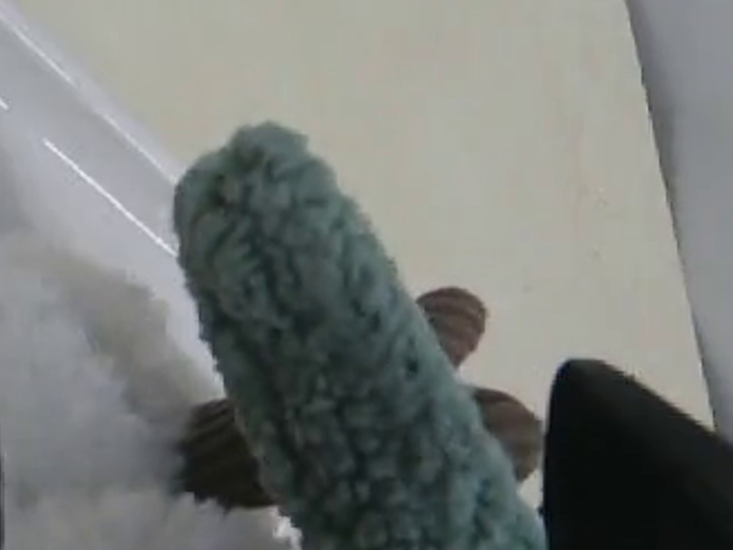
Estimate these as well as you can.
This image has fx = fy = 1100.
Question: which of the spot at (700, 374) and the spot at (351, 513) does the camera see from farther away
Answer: The spot at (700, 374)

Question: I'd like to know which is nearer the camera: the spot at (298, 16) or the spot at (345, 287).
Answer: The spot at (345, 287)

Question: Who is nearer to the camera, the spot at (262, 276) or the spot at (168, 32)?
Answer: The spot at (262, 276)

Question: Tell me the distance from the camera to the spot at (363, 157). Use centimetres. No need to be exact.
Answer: Approximately 35 cm

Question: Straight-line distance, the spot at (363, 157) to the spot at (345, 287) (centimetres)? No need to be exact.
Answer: Approximately 22 cm

